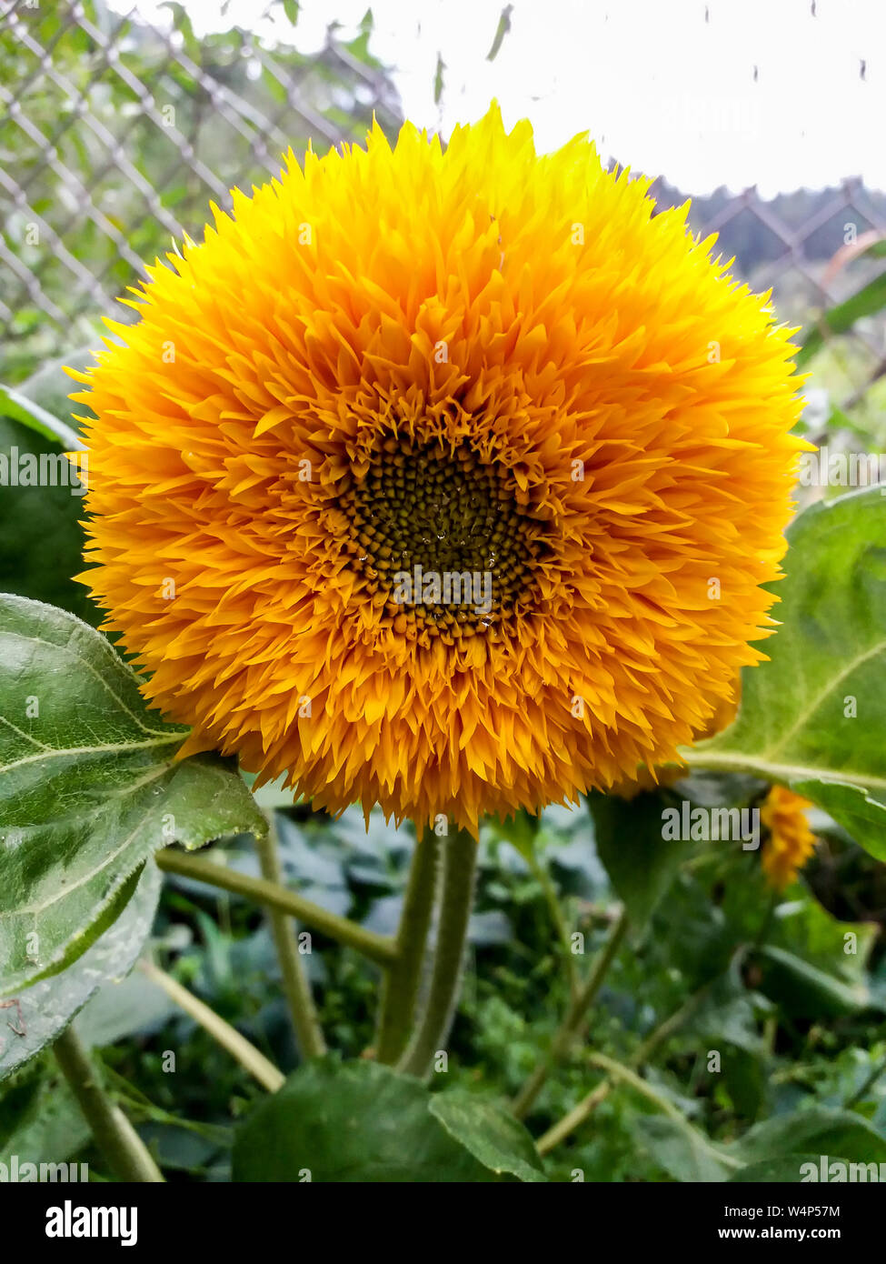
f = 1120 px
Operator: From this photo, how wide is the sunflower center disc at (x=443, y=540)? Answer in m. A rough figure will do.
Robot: Around 0.04 metres.
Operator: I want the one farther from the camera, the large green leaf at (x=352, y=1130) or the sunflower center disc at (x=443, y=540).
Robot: The large green leaf.
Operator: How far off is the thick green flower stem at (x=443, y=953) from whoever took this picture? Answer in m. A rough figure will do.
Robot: Around 0.29 metres.
